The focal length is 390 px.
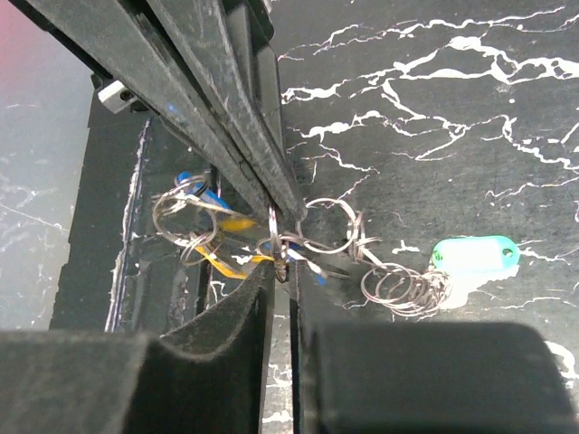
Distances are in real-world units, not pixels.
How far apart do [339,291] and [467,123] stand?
142 millimetres

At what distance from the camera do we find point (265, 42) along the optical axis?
0.522 feet

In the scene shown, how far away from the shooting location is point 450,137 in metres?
0.260

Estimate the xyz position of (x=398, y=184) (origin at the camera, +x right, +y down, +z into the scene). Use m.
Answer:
(0.073, -0.021, 0.259)

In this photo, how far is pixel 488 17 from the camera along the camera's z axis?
11.11 inches

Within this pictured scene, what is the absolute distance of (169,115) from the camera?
0.112 m

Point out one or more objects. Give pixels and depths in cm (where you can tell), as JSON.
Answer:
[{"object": "table", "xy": [505, 108], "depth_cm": 25.7}, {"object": "keyring", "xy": [274, 234]}]

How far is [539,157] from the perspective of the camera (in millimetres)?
241

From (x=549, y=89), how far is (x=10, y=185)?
0.437 m

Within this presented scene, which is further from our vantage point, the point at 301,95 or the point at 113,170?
the point at 113,170

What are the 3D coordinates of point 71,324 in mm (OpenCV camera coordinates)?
(-160, 79, 290)

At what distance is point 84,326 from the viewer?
0.286m

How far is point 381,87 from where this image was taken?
11.29 inches

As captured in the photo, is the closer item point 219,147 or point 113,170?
point 219,147

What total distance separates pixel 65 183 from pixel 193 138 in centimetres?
27.4

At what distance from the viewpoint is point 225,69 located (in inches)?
4.32

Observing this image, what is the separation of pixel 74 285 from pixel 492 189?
0.305 metres

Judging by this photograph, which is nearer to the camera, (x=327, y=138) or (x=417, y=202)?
(x=417, y=202)
